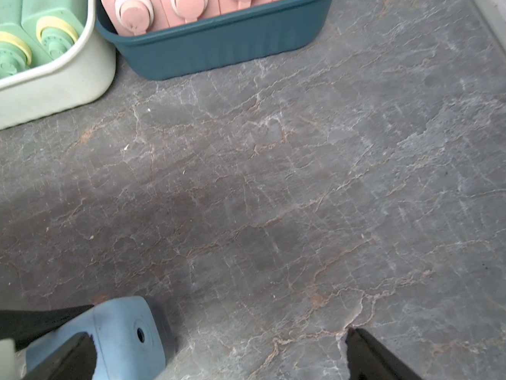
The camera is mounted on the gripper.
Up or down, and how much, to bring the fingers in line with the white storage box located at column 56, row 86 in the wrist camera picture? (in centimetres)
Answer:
7.2 centimetres up
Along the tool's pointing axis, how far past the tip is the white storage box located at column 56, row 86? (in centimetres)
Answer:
roughly 22.5 centimetres
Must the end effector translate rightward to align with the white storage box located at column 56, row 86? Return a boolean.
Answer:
false
